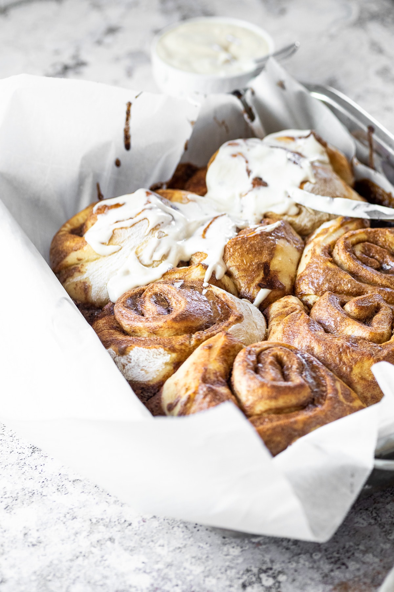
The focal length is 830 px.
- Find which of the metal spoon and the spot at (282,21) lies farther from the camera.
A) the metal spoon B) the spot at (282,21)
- B
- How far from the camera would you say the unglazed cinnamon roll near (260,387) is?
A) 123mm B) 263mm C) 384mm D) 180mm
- C
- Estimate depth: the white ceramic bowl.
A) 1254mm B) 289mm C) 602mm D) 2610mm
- C
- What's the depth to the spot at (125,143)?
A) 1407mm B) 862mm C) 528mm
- C
